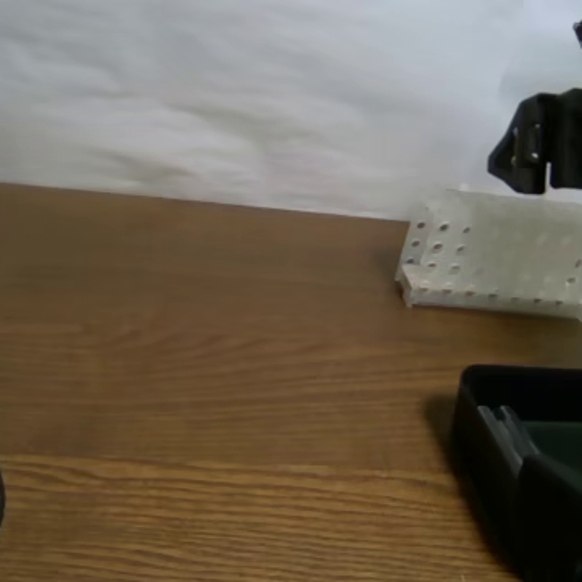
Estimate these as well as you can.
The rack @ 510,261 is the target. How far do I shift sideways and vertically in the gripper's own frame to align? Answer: right by 8.6in / down by 4.2in
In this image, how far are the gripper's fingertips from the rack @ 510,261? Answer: 17.3in
